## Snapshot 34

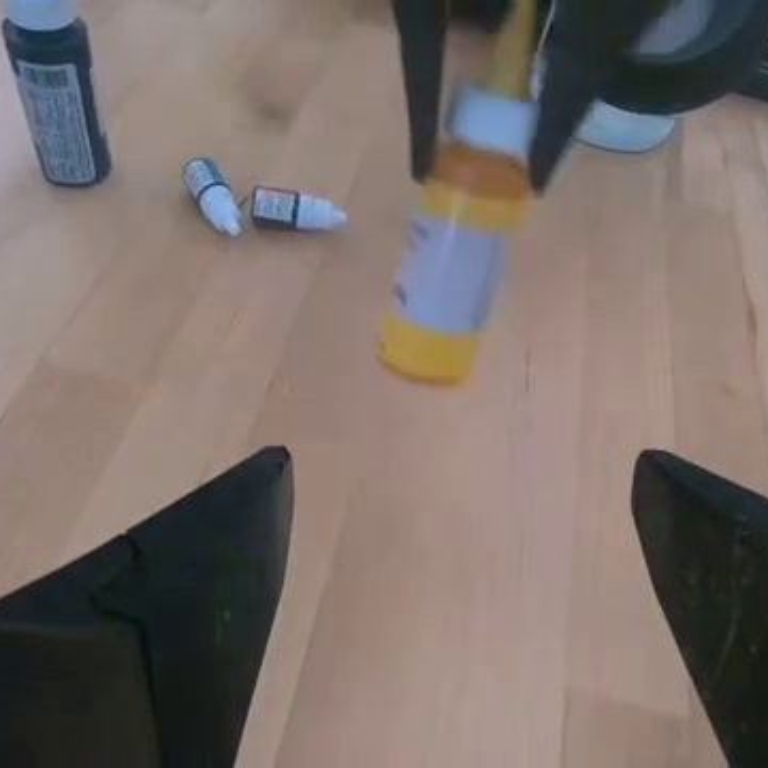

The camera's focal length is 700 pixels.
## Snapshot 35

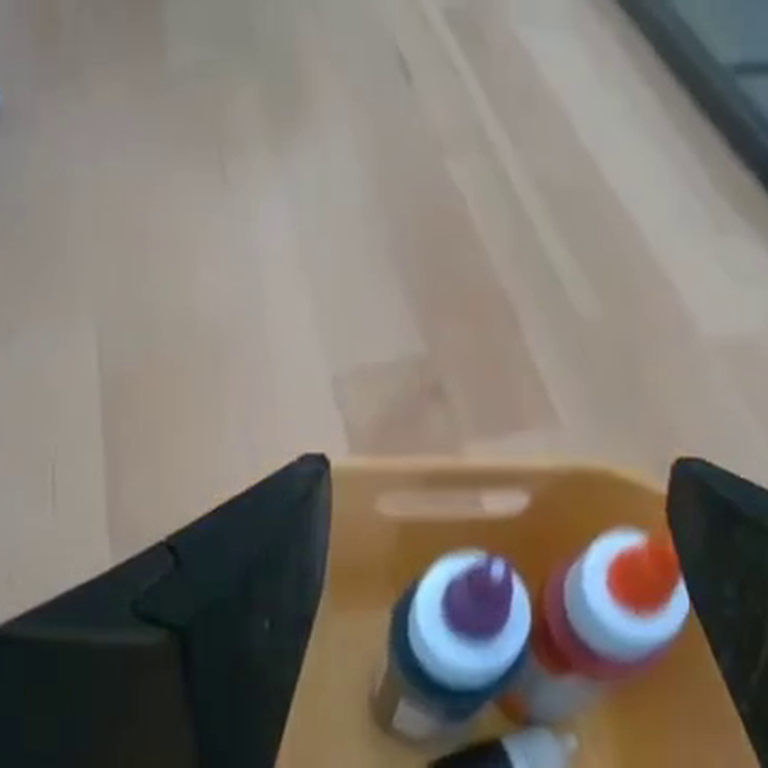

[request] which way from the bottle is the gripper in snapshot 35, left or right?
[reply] Left
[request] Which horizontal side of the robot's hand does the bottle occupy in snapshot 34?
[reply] Left
